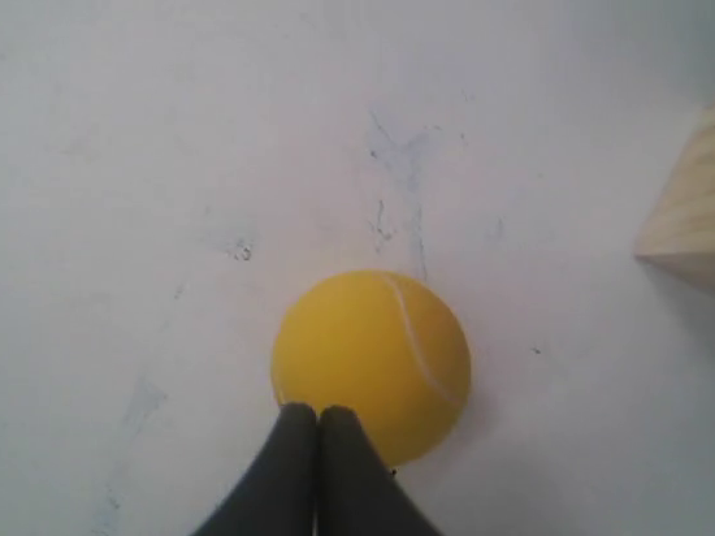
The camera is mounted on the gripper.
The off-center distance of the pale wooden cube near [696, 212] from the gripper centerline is 117 millimetres to the right.
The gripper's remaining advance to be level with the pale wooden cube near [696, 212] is 91 millimetres.
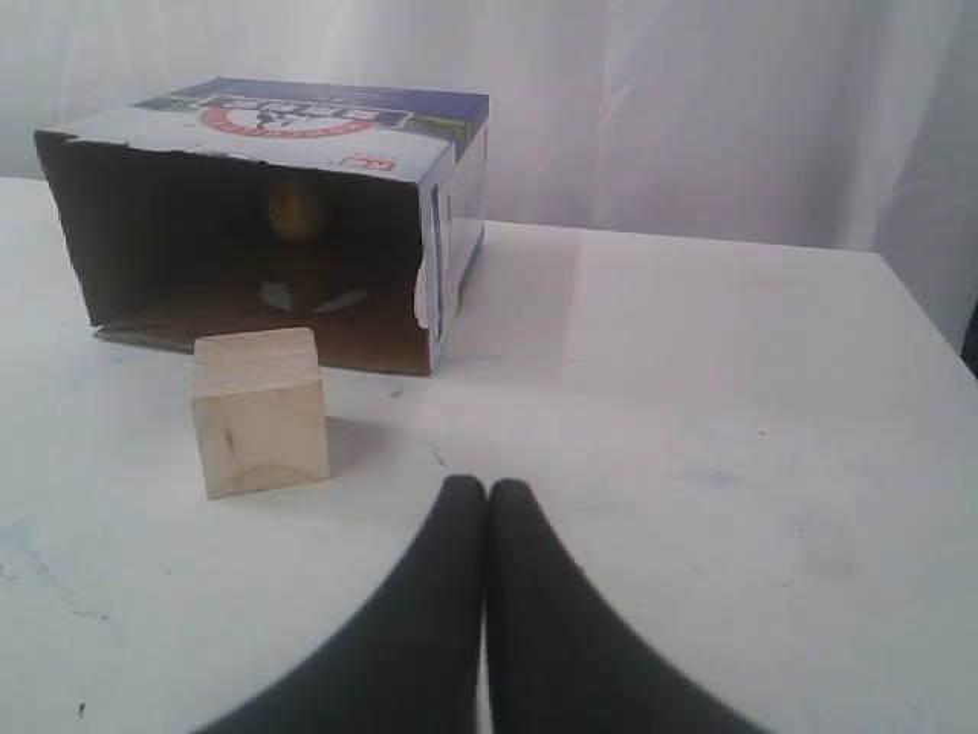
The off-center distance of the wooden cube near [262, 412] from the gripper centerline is 107 millimetres to the left.
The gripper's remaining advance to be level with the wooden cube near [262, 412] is 233 millimetres.
